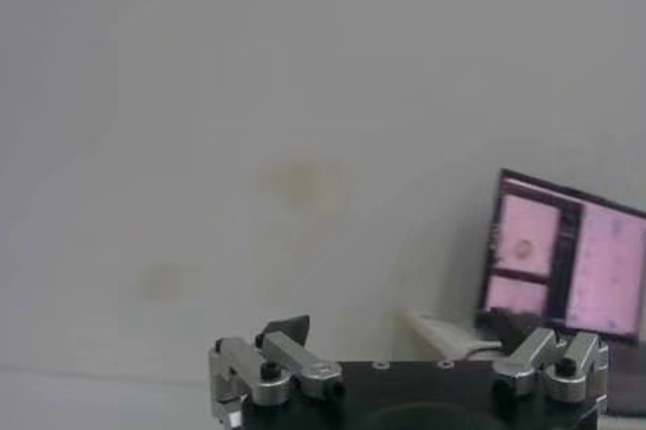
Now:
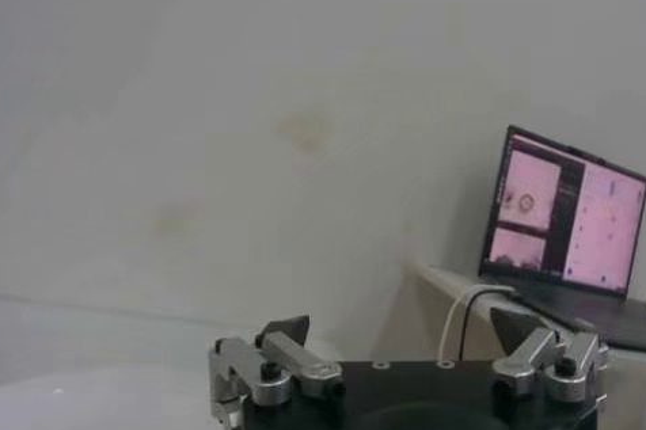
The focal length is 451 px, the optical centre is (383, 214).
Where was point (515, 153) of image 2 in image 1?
[509, 198]
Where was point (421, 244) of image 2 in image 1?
[415, 294]
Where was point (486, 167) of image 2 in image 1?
[481, 211]
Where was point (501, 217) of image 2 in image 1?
[496, 264]
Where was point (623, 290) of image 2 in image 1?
[633, 335]
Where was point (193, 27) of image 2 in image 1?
[173, 83]
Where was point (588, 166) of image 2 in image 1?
[588, 206]
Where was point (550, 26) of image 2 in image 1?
[541, 65]
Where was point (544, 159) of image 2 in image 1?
[541, 202]
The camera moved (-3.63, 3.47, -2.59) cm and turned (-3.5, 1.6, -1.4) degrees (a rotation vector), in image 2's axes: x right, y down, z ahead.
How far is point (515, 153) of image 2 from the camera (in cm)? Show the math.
Same point in image 1: (509, 198)
Lens distortion: small
Corrected for the turn = (509, 198) rotated by (3.5, -1.6, 1.4) degrees = (497, 173)
Shift in y = 173 - 153 = 20 px
Pixels from centre = 173 - 214 = -41 px
Depth = (focal length × move down - pixels from centre × move ahead) / shift = (451 × 3.47 - (-41) × (-2.59)) / 20 = (1564.97 - 106.19) / 20 = 1458.78 / 20 = 72.9 cm
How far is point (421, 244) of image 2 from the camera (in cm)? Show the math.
Same point in image 1: (415, 294)
Lens distortion: small
Corrected for the turn = (415, 294) rotated by (3.5, -1.6, 1.4) degrees = (401, 266)
Shift in y = 266 - 244 = 22 px
Pixels from centre = 266 - 214 = 52 px
Depth = (focal length × move down - pixels from centre × move ahead) / shift = (451 × 3.47 - 52 × (-2.59)) / 22 = (1564.97 - (-134.68)) / 22 = 1699.65 / 22 = 77.3 cm
